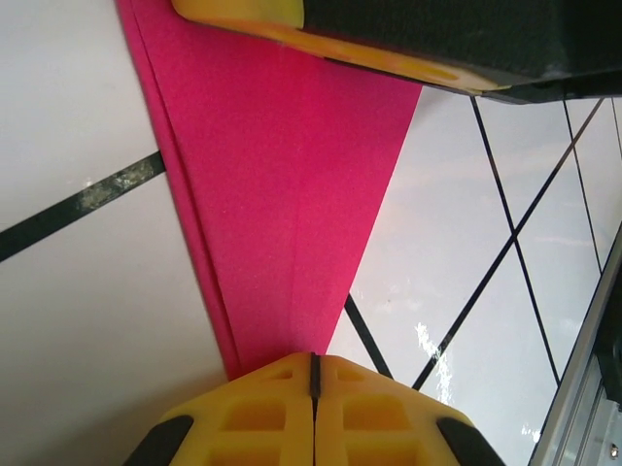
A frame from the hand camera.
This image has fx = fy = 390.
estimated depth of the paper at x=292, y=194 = 3.7 inches.
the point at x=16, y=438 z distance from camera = 2.4 inches.
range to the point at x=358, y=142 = 4.3 inches.
